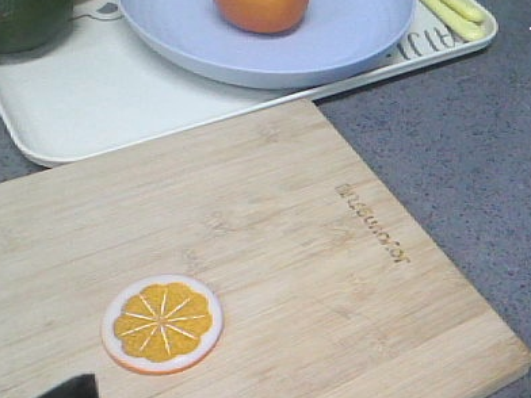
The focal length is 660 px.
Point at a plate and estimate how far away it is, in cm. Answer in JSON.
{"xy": [348, 30], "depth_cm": 53.2}
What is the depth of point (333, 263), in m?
0.365
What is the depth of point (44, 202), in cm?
37.0
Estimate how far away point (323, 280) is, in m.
0.358
